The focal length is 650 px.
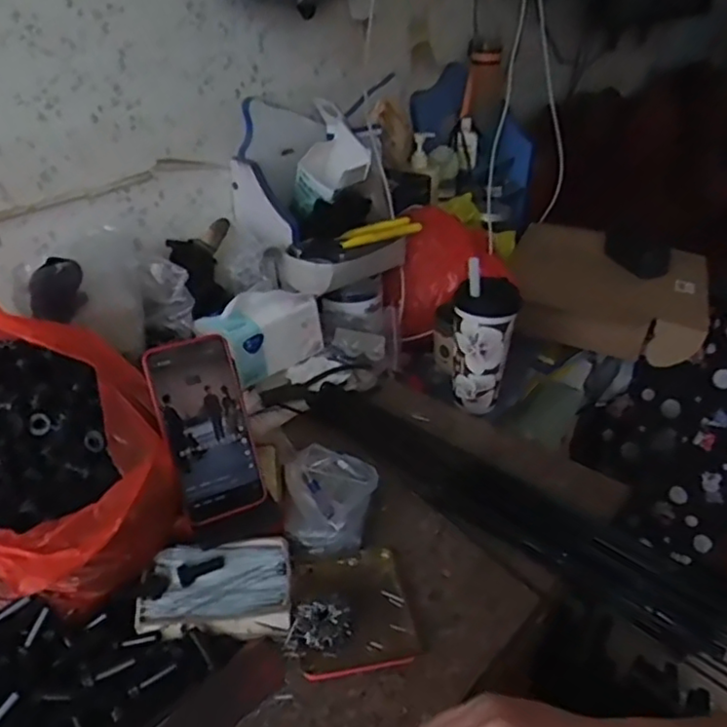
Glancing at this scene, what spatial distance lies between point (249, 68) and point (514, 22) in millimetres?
539

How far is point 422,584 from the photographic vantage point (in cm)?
60.0

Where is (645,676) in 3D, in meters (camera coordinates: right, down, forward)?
(0.505, 0.561, 1.157)

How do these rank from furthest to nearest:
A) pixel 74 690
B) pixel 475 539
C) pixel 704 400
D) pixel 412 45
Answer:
pixel 704 400, pixel 412 45, pixel 475 539, pixel 74 690

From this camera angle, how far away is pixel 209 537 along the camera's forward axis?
604mm

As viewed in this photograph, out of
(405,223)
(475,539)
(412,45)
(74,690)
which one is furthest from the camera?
(412,45)

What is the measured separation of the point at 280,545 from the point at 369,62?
37.78 inches

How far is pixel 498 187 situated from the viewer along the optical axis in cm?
134.9

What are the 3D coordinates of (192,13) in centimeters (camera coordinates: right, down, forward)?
(-22.2, -45.4, 83.8)

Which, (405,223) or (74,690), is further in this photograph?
(405,223)

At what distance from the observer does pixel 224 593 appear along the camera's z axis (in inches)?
22.02

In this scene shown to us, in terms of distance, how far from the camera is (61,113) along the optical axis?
76.3 centimetres

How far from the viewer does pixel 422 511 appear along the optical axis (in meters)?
0.672

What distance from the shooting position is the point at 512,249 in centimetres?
118.1

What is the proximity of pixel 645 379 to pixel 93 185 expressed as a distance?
1.062 metres

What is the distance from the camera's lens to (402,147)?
1187 mm

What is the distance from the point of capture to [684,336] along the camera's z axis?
1001 millimetres

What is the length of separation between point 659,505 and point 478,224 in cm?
73.5

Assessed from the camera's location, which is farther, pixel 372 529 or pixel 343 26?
pixel 343 26

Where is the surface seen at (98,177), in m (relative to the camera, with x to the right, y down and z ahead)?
(-0.338, -0.237, 0.825)

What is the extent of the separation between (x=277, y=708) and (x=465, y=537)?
0.242m

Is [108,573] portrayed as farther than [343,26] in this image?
No

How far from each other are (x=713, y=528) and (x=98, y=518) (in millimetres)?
1284
